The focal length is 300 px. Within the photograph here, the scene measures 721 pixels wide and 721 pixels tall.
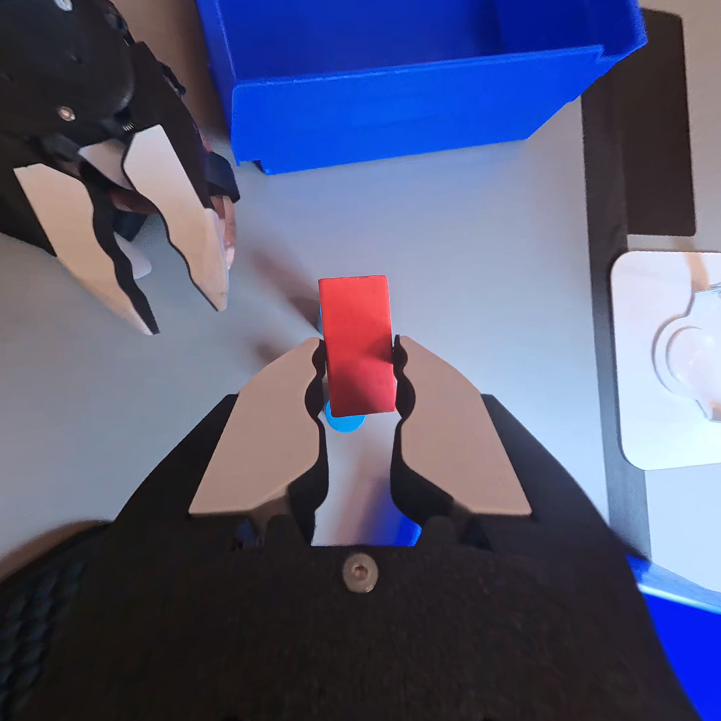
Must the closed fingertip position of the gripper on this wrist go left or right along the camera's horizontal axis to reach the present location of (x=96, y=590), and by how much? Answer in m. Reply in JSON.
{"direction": "left", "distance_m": 0.044}

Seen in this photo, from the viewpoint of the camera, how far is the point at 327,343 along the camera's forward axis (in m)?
0.131

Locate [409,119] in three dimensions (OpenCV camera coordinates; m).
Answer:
(0.038, -0.185, 0.233)

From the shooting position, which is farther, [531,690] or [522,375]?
[522,375]

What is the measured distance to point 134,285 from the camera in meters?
0.176

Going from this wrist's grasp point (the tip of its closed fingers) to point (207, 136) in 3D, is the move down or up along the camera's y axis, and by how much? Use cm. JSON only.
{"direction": "up", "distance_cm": 18.6}

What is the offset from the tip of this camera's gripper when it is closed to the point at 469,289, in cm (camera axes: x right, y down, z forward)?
(10.6, -6.1, 15.0)

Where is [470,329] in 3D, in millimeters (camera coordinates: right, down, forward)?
(106, -30, 293)

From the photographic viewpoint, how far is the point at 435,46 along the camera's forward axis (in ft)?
0.972

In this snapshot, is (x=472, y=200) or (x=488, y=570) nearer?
(x=488, y=570)

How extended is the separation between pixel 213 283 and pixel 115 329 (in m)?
0.137

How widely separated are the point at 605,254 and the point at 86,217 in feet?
1.413

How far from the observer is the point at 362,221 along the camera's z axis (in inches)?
11.06

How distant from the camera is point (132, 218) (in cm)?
24.1

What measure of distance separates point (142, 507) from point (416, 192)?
31.3 cm

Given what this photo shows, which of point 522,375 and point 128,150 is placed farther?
point 522,375

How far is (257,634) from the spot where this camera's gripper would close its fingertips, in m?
0.113

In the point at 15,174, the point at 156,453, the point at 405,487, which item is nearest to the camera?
the point at 405,487

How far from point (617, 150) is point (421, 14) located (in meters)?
0.245

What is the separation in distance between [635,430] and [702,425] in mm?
82

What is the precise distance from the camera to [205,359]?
0.257 metres

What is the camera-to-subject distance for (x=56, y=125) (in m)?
0.140

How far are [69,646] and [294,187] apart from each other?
0.302m

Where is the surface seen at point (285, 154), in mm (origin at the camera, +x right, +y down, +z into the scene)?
(-60, -166, 244)

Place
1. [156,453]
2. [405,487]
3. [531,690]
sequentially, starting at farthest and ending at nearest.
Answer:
1. [156,453]
2. [405,487]
3. [531,690]

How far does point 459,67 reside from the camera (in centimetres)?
19.0

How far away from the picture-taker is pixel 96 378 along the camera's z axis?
244 mm
